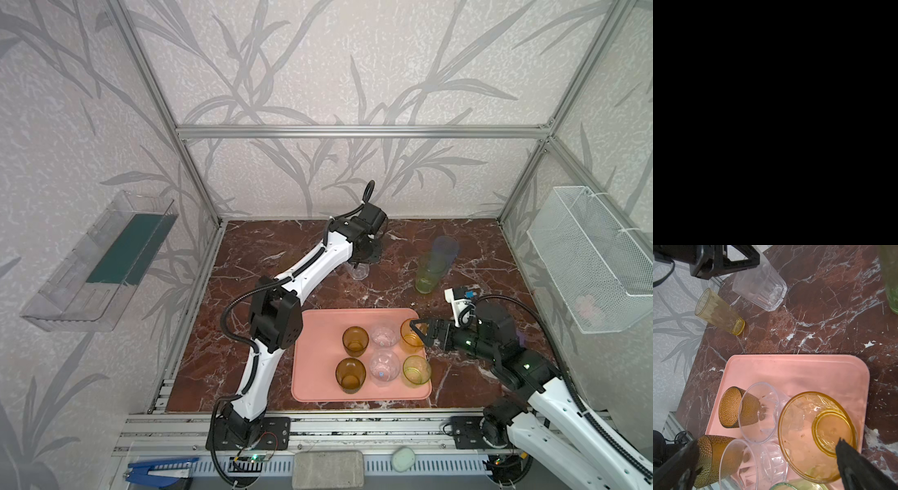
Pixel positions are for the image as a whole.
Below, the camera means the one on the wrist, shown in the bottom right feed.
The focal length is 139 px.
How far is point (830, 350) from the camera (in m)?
0.258
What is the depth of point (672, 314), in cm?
68.8
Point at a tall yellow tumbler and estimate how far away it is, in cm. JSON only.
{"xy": [721, 312], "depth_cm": 40.9}
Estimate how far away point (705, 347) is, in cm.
65.0
